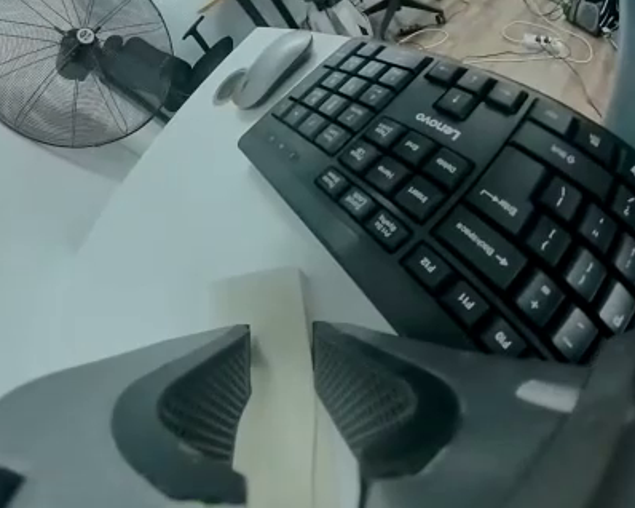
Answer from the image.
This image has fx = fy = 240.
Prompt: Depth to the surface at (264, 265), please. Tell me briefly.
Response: 15.5 centimeters, roughly.

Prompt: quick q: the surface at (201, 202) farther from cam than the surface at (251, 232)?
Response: Yes

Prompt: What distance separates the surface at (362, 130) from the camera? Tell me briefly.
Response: Roughly 12.5 centimeters from the viewpoint.

